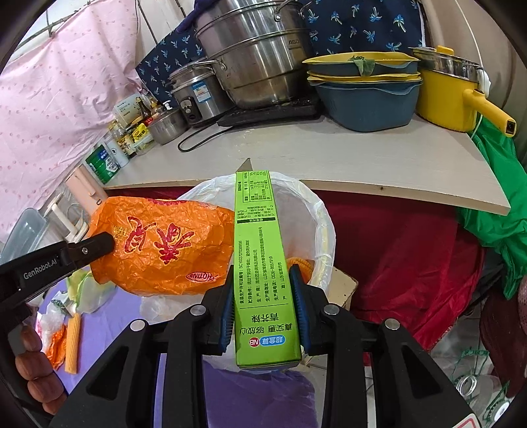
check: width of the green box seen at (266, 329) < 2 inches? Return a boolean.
True

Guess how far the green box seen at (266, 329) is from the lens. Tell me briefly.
3.2 inches or so.

